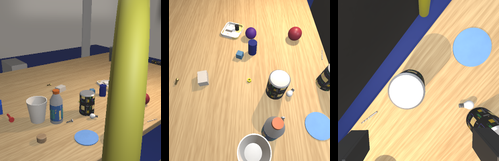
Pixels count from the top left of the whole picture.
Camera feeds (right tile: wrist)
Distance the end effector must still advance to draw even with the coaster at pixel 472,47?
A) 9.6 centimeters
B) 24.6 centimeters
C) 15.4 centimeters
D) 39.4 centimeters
B)
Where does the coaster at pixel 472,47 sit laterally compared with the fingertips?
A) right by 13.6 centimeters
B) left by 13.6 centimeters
A)
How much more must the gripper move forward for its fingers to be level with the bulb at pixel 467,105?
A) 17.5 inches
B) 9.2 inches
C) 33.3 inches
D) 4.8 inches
B)
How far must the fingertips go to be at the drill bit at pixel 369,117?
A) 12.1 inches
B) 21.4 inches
A)
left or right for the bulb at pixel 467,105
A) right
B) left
A)
